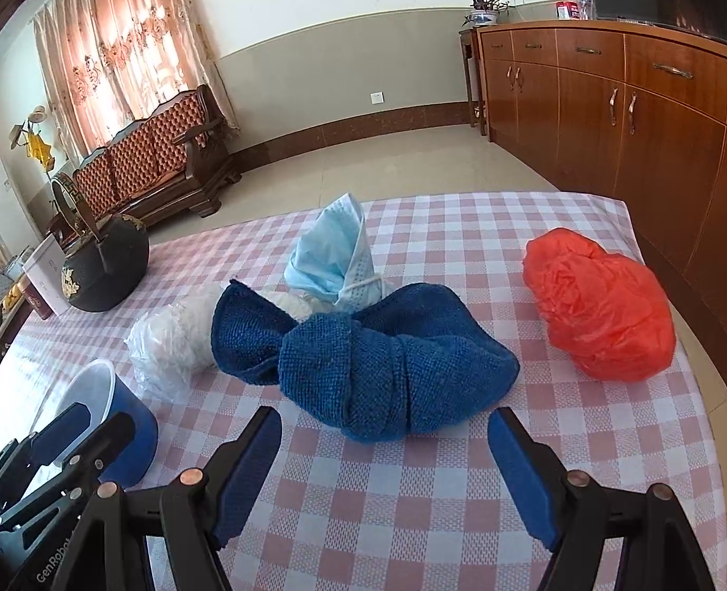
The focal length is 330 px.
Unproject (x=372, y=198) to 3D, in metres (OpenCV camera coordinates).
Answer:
(0.035, -0.433, 1.406)

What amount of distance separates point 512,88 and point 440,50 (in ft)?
3.038

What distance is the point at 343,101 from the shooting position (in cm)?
207.9

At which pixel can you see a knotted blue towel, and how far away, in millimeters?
[374, 361], 123 millimeters

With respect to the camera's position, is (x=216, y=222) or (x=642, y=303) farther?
(x=216, y=222)

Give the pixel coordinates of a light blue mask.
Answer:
(338,256)

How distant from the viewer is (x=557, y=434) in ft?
0.389

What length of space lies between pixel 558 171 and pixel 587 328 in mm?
1383

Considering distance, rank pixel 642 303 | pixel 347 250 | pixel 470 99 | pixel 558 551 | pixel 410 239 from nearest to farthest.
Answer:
1. pixel 558 551
2. pixel 642 303
3. pixel 347 250
4. pixel 410 239
5. pixel 470 99

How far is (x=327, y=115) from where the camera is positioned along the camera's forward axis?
2.144m

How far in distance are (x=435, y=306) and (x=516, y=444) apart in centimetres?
10.0

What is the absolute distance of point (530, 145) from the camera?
1.310m

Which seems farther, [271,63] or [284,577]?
[271,63]

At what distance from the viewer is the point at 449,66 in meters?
1.880

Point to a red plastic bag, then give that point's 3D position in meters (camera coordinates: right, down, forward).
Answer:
(600,308), at (0.095, 0.003, 0.104)

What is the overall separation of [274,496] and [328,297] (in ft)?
0.343

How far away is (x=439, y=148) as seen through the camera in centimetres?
180.7

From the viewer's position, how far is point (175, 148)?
1946 millimetres

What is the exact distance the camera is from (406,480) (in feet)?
0.406

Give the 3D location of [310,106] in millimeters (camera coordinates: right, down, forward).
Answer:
(-410, -1405, 2086)
